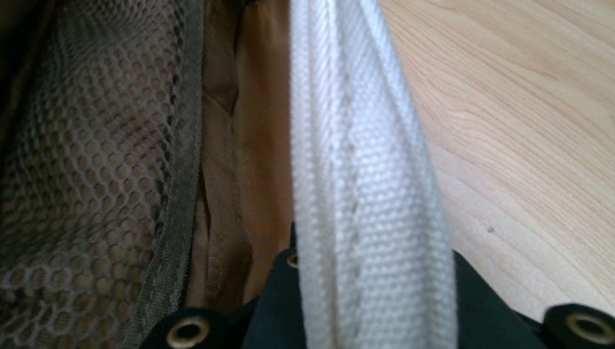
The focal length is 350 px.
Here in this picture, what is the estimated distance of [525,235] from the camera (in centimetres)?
19.9

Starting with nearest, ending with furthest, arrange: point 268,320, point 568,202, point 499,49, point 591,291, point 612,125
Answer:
point 268,320
point 591,291
point 568,202
point 612,125
point 499,49

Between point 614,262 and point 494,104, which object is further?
point 494,104

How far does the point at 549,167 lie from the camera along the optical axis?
0.218 metres

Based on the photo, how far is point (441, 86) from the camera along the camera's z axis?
0.884ft

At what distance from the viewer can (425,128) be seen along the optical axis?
0.252 metres

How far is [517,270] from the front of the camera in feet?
0.623

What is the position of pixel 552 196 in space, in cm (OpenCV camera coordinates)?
(14.9, 1.3, 20.8)

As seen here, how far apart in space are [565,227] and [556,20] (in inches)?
7.44

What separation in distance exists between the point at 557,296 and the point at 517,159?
87 millimetres

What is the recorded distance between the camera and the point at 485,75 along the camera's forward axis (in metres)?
0.267

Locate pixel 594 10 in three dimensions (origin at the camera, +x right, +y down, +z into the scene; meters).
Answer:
(0.236, -0.135, 0.281)

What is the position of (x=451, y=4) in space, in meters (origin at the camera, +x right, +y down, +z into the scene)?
(0.133, -0.157, 0.319)

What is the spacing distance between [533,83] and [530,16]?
0.258ft

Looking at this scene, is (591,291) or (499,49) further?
(499,49)

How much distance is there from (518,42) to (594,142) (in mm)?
105

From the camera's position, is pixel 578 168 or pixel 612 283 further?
pixel 578 168

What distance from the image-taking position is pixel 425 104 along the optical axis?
26.4 cm

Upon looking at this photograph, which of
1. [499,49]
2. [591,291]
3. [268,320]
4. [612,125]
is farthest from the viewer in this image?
[499,49]

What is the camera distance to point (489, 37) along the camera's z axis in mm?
287

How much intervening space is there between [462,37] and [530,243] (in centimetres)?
18.3

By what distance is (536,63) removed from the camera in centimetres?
26.3

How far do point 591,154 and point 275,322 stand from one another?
246mm
